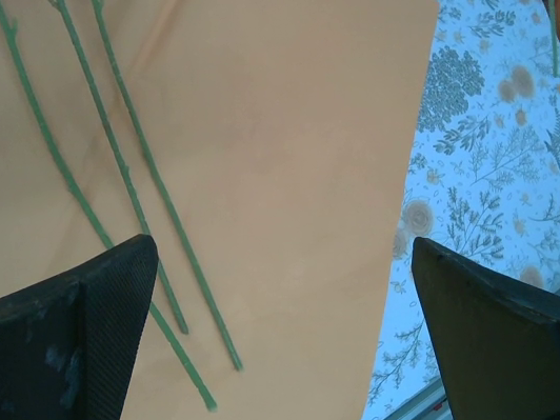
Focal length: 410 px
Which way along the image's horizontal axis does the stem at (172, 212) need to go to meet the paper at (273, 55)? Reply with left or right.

right

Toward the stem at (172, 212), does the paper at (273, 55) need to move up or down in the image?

down

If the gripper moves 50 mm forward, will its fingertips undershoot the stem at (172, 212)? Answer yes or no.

yes

